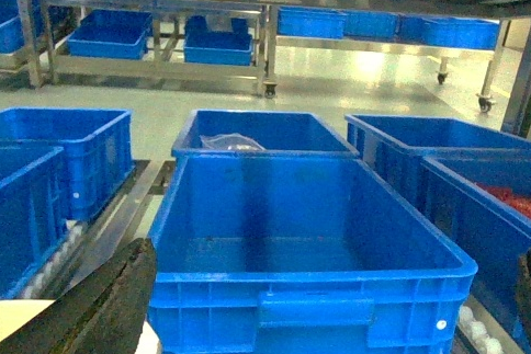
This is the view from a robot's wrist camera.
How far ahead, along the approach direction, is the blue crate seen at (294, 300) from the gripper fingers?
0.196 meters.
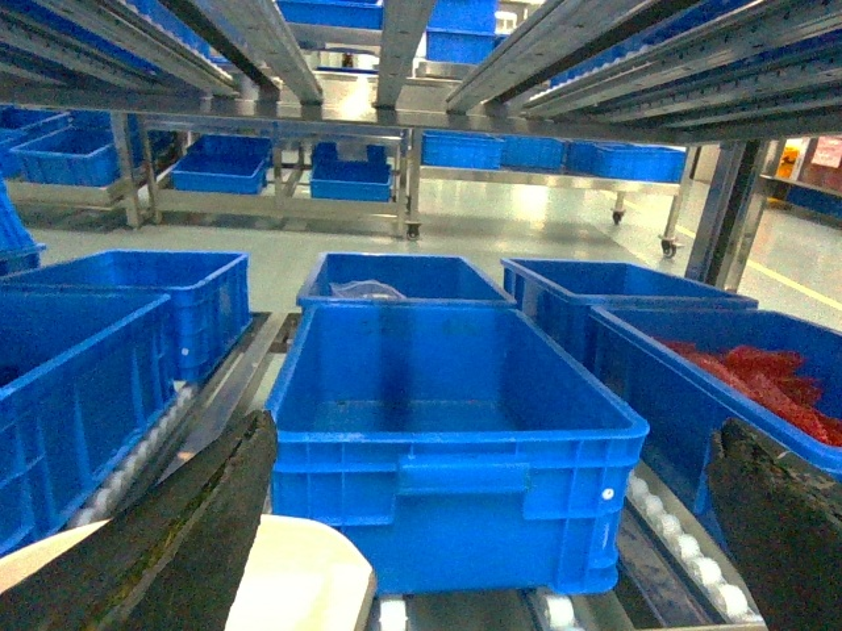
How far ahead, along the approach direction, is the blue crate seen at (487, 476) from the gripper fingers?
0.219 meters.
